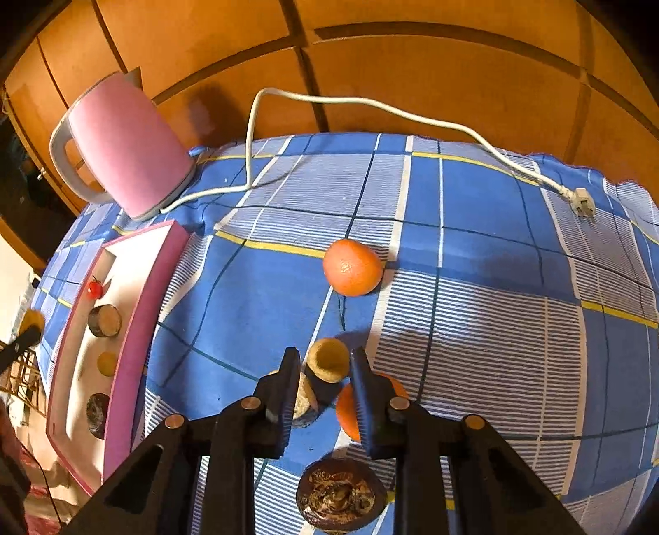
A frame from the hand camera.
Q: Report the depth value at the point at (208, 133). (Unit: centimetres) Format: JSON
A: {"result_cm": 37.8}
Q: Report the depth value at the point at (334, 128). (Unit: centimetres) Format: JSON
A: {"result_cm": 32.9}
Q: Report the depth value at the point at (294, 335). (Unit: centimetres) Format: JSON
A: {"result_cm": 17.3}
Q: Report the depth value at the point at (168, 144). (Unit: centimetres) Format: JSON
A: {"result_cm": 27.1}
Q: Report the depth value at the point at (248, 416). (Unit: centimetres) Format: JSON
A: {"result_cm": 6.9}
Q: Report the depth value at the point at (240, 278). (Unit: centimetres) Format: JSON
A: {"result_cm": 20.5}
